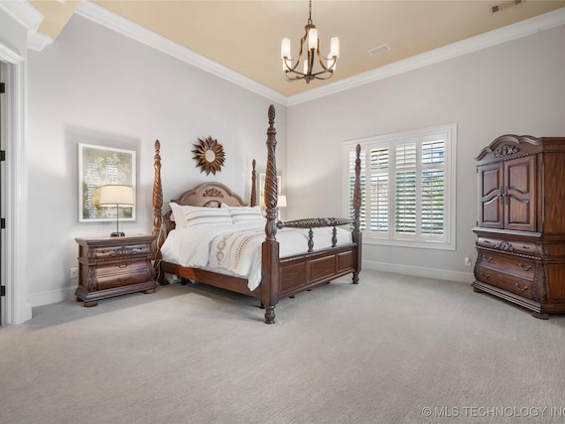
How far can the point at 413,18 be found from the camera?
12.7 ft

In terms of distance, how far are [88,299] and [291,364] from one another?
8.18ft

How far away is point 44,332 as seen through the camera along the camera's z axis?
269 centimetres

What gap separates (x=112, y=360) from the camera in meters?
2.20

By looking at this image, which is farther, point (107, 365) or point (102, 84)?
point (102, 84)

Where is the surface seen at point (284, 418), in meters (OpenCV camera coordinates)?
(0.01, 1.10, 1.61)

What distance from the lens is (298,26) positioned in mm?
4072

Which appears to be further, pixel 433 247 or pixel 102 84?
pixel 433 247

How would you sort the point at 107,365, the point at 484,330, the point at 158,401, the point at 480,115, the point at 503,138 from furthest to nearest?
the point at 480,115 → the point at 503,138 → the point at 484,330 → the point at 107,365 → the point at 158,401

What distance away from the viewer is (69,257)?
12.2 feet

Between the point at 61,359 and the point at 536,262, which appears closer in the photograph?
the point at 61,359

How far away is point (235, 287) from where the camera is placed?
334 cm

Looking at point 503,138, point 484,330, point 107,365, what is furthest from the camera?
point 503,138

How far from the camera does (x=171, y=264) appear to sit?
4253 millimetres

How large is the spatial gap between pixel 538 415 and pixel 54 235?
459cm

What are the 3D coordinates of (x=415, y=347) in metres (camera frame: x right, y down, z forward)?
(1.06, 1.08, 2.41)

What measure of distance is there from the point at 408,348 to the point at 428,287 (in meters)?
2.10

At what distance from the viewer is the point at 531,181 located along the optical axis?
3.22 metres

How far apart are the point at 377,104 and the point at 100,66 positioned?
4.32m

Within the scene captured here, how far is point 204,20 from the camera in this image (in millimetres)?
4003

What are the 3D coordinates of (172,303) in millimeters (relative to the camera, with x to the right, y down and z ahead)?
(-1289, 1069, 3560)

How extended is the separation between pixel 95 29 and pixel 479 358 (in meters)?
5.39

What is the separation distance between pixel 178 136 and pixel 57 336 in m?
3.16
